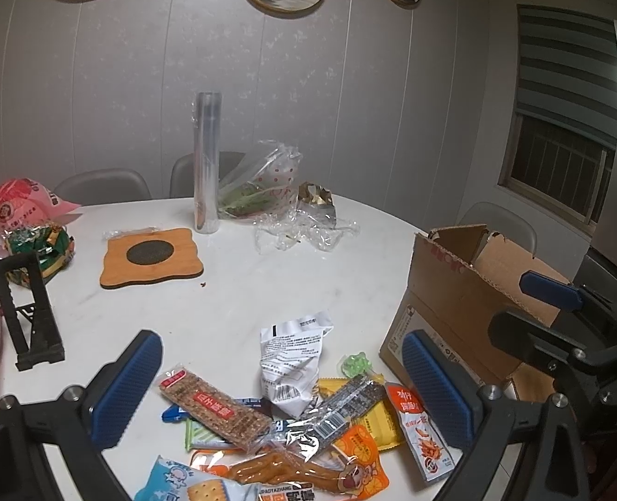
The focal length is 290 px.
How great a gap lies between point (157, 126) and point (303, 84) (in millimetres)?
658

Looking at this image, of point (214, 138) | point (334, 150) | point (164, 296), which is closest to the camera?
point (164, 296)

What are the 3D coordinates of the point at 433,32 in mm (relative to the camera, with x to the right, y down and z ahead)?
(765, -1257, 1175)

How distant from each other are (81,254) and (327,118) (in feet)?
3.815

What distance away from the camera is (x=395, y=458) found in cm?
22.5

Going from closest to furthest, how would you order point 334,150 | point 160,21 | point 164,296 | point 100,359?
point 100,359
point 164,296
point 160,21
point 334,150

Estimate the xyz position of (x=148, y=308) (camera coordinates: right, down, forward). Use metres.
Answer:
(-0.232, 0.086, 0.362)

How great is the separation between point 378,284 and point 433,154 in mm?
1457

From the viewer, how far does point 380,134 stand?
4.573ft

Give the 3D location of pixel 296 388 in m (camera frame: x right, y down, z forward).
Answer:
(-0.010, 0.138, 0.261)

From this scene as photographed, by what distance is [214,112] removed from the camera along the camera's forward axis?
483mm

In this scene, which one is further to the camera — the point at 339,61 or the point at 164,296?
the point at 339,61

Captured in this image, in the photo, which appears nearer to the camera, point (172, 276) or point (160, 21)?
point (172, 276)

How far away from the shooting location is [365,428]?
24.0 centimetres

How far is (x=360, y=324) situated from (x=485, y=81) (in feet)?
6.903

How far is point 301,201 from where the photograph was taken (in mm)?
683

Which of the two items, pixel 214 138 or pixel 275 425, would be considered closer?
pixel 275 425

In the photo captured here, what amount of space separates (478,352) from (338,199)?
0.760 metres

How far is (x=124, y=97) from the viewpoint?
0.827 m

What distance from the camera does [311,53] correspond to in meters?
1.048

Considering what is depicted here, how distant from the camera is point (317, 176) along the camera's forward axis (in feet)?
4.506

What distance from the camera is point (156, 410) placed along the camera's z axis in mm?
231

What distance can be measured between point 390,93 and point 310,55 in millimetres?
486
